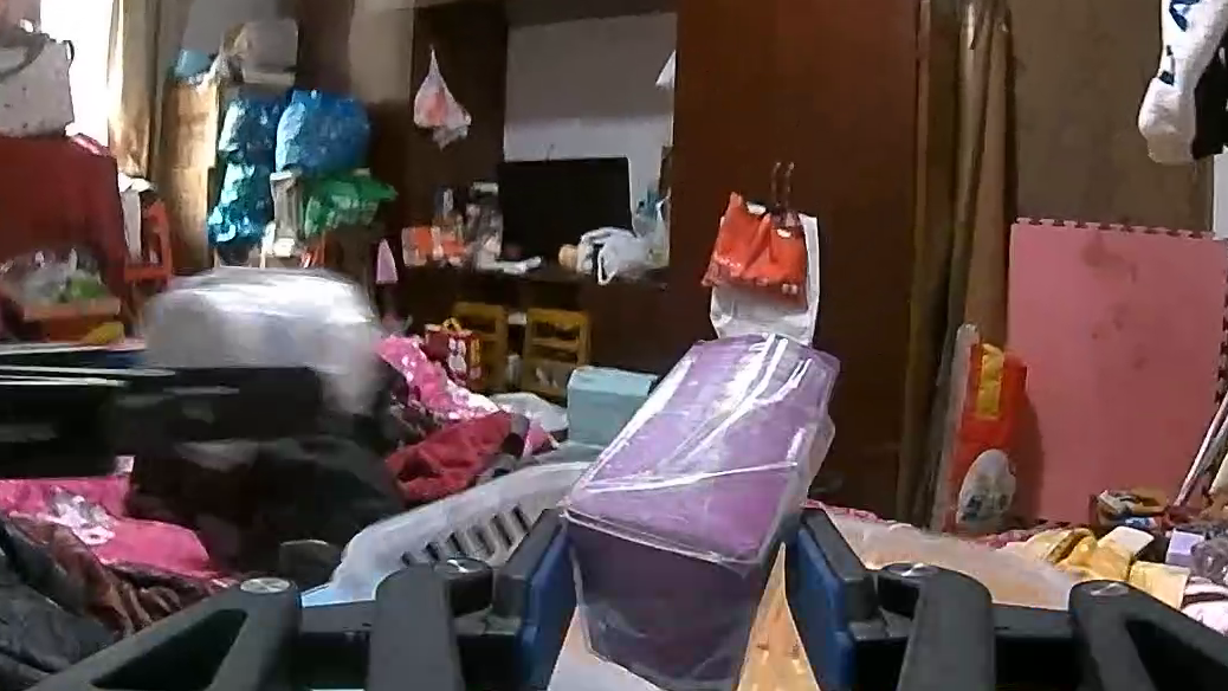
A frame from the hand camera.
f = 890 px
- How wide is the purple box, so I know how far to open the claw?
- 0.03 meters
